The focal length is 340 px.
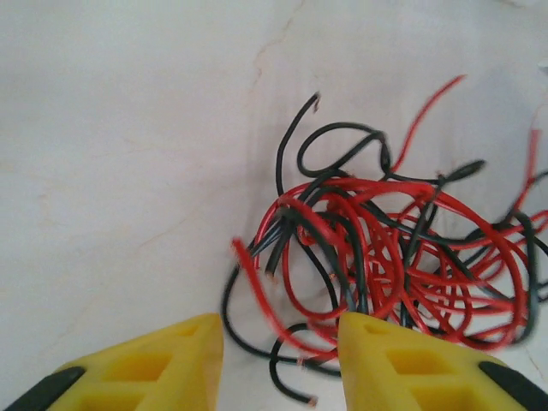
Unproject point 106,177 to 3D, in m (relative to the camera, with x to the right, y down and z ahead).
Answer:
(-0.078, -0.013, 0.156)

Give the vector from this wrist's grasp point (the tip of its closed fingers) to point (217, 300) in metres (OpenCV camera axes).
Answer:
(-0.028, 0.009, 0.060)

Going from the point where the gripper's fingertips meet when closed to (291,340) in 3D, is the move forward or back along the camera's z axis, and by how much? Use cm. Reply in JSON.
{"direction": "forward", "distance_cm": 5.8}

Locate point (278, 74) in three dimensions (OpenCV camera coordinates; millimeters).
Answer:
(3, -87, 225)

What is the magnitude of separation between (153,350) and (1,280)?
0.10m

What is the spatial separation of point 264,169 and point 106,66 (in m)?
0.10

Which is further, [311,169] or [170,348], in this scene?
[311,169]

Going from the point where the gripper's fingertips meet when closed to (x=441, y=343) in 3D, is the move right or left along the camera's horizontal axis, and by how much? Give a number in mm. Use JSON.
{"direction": "right", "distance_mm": 34}

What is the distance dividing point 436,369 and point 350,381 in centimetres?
2.1

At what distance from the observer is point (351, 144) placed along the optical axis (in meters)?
0.23

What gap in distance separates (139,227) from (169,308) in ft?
0.13

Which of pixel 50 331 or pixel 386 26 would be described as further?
pixel 386 26

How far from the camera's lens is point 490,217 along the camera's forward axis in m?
0.25

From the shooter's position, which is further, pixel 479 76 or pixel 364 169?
pixel 479 76

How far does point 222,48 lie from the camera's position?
0.21 m

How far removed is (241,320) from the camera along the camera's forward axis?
0.15 meters

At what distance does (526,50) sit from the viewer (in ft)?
1.32

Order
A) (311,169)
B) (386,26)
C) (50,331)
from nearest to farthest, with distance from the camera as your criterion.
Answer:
(50,331) < (311,169) < (386,26)

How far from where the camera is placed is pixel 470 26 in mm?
369

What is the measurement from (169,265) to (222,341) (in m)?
0.07

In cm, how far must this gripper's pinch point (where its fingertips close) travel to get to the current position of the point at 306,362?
7.6

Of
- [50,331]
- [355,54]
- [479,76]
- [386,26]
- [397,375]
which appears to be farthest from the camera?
[479,76]

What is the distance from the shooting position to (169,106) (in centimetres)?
18.4

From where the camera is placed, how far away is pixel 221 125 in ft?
0.63

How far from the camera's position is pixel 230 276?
159mm

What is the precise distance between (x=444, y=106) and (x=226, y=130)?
204 millimetres

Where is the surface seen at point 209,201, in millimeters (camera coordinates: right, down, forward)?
(-33, -2, 171)
